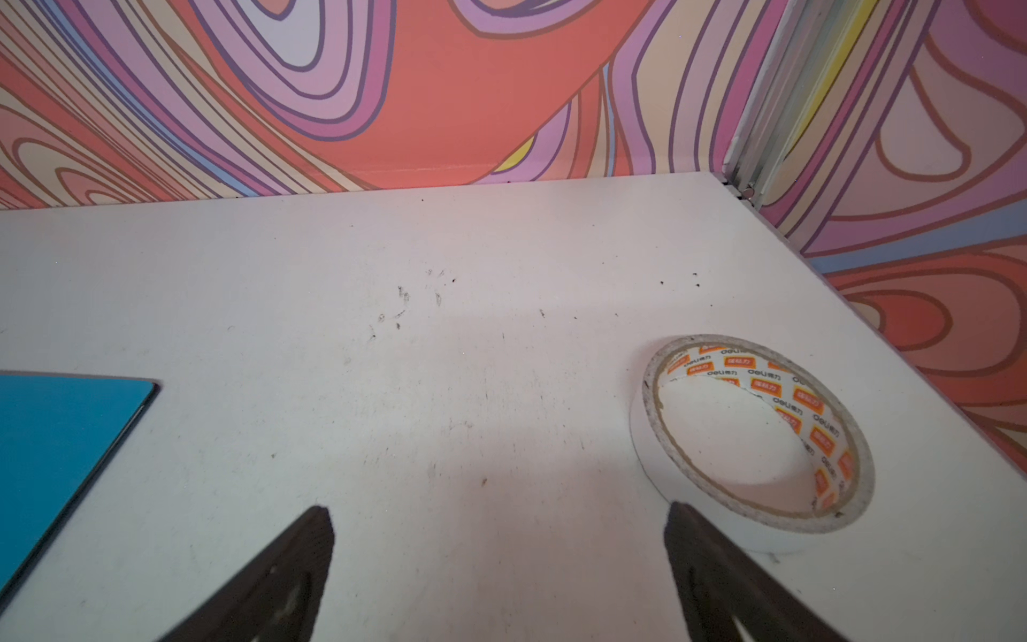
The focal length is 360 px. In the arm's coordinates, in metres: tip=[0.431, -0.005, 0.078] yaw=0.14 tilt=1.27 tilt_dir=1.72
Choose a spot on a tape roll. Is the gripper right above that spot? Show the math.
Tape roll: pixel (750, 439)
Going straight down, the gripper lands at: (497, 591)
Error right in the image: about 0.128 m
Error up in the image: about 0.057 m
Image right, in the arm's axes = (cos(yaw), sin(yaw)) = (cos(0.14), sin(0.14)) = (0.990, 0.140)
Image up, in the arm's axes = (-sin(yaw), cos(yaw)) = (-0.140, 0.990)
Move = error right * image right + error up * image up = 0.128 * (0.990, 0.140) + 0.057 * (-0.140, 0.990) = (0.119, 0.074) m
Target = tip + move = (0.431, -0.005) + (0.119, 0.074) = (0.550, 0.069) m
Length of the move = sqrt(0.119^2 + 0.074^2) = 0.140 m
Lined up (within 0.02 m)? 0.140 >= 0.02, so no
